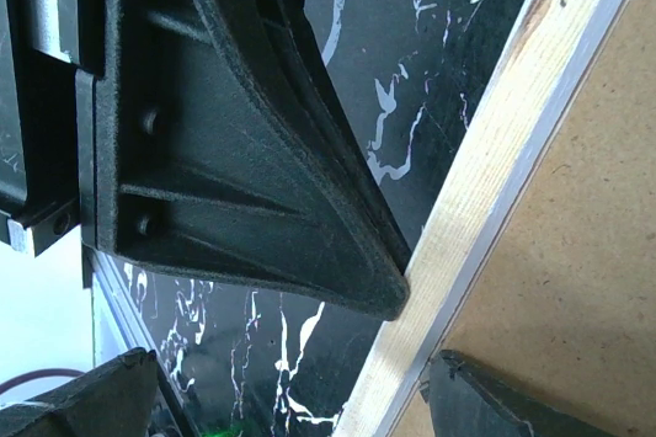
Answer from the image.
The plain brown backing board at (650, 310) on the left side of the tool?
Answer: No.
